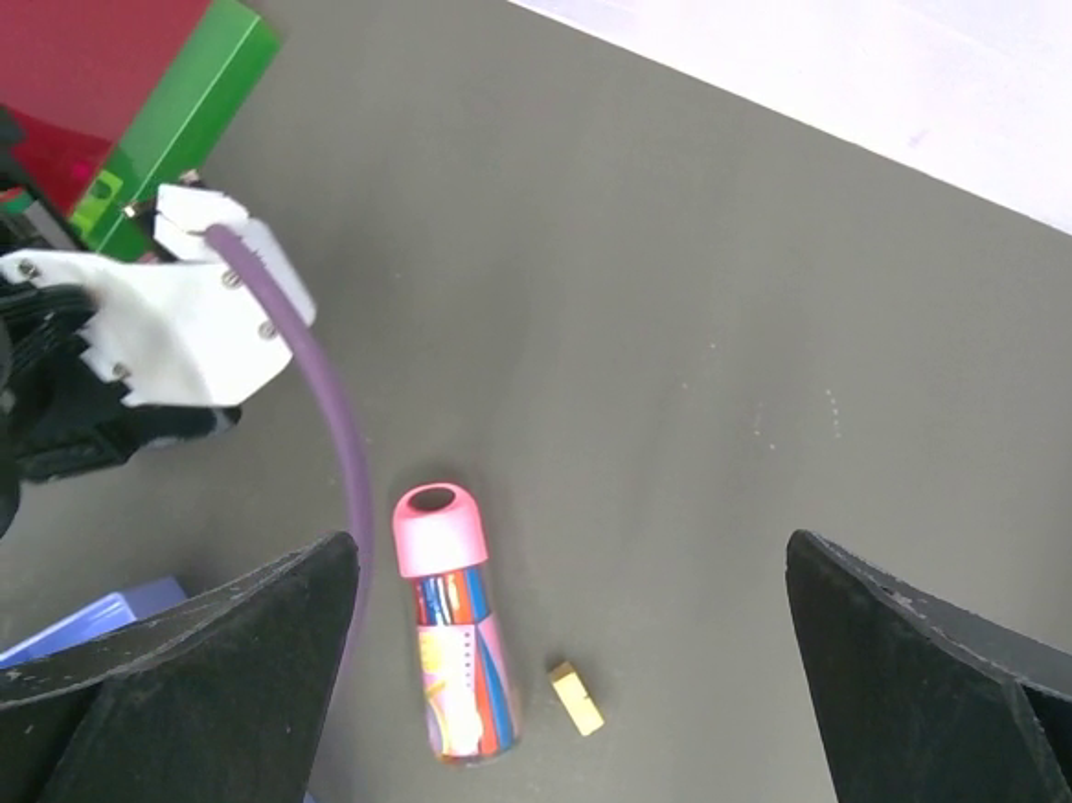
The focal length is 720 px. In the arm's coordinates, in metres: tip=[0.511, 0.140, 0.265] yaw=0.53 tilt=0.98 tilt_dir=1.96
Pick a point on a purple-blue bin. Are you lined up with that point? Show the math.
Purple-blue bin: at (120, 605)
Going straight down, the gripper lands at: (483, 525)
Gap right in the picture ≈ -0.150 m
Gap up in the picture ≈ -0.033 m
Picture right, in the arm's axes = (cos(yaw), sin(yaw)) = (cos(0.53), sin(0.53)) = (0.863, 0.506)
Picture up, in the arm's axes = (-sin(yaw), cos(yaw)) = (-0.506, 0.863)
Move = gap right · picture right + gap up · picture up = -0.150 · (0.863, 0.506) + (-0.033) · (-0.506, 0.863) = (-0.113, -0.104) m
Goal = tip + move = (0.511, 0.140) + (-0.113, -0.104) = (0.398, 0.036) m
Distance to move = √((-0.113)² + (-0.104)²) = 0.154 m
Lined up (within 0.02 m)? 0.154 ≥ 0.02, so no
